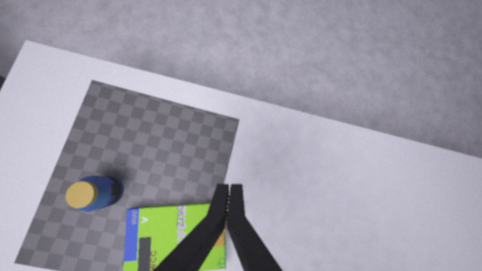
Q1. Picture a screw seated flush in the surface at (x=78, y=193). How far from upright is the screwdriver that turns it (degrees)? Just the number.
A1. 0

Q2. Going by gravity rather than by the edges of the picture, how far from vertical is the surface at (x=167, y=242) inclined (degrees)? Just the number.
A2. 90

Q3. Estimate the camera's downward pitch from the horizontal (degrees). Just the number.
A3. 77

